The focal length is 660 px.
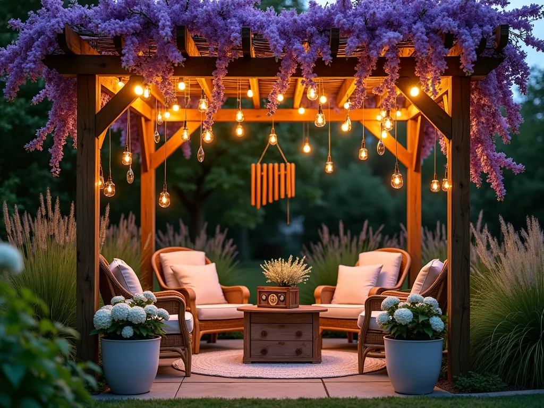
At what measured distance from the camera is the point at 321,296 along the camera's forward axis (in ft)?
24.7

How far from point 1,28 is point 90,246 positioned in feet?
25.1

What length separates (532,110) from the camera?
20375mm

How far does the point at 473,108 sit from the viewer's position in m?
5.68

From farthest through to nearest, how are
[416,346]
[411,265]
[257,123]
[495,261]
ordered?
[257,123], [411,265], [495,261], [416,346]

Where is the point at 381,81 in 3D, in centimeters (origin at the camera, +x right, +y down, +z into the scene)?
(114, -128, 693)

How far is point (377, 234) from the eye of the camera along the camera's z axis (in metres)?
8.93

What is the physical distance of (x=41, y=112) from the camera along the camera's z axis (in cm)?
1163

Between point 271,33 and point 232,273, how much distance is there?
173 inches

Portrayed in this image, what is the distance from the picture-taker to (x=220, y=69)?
17.4 feet

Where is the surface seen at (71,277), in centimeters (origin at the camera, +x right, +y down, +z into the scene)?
(-175, 64, 580)

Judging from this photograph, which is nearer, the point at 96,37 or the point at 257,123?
the point at 96,37

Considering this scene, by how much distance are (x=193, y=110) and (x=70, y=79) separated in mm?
2622

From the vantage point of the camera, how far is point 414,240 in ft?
25.8

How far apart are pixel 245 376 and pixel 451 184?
238 cm

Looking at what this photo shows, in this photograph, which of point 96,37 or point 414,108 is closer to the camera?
point 96,37

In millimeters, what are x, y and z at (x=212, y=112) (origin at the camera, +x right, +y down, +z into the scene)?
(-490, -759, 5504)

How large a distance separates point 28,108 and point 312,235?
15.6 meters

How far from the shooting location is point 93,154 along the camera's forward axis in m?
5.35

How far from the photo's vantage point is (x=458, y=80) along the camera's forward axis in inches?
214

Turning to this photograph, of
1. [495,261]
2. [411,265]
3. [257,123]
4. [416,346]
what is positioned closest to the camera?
[416,346]

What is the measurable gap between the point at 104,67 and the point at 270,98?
4.46ft
